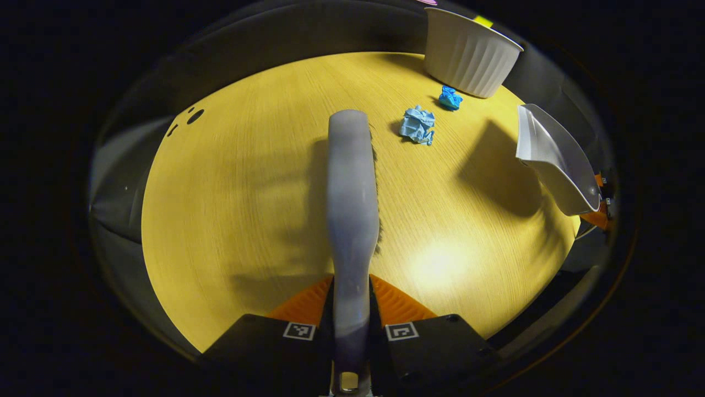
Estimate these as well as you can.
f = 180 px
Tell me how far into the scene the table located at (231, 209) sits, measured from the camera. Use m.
0.169
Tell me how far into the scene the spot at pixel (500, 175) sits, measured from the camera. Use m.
0.181
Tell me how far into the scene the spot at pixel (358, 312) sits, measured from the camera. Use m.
0.079
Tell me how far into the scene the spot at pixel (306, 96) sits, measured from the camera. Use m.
0.230
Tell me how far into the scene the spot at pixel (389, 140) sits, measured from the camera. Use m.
0.195
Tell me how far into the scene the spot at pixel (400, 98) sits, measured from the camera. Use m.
0.223
